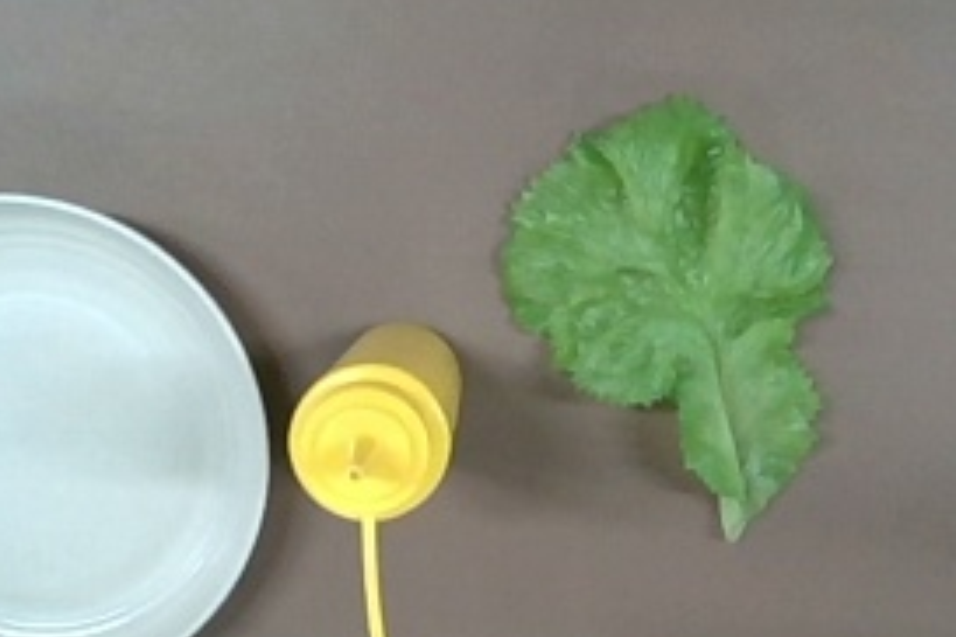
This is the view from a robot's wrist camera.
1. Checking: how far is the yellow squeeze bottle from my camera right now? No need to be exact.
389 mm
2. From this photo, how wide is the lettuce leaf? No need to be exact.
141 mm
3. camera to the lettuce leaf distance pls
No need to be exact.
519 mm
